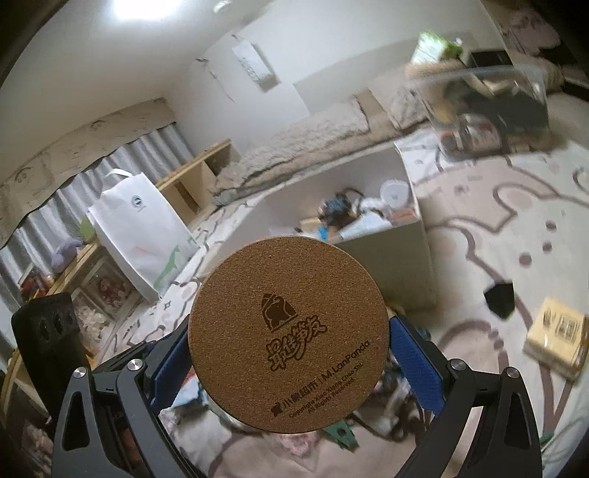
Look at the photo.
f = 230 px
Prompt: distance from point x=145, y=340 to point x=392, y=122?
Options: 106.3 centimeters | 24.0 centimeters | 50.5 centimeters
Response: 106.3 centimeters

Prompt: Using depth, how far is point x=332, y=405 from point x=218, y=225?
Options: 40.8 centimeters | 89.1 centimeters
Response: 89.1 centimeters

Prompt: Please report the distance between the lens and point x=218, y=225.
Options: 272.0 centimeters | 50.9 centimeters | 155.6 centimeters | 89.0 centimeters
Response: 89.0 centimeters

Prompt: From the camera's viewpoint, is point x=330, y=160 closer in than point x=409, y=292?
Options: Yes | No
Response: No

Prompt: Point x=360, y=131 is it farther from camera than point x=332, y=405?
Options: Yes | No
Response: Yes

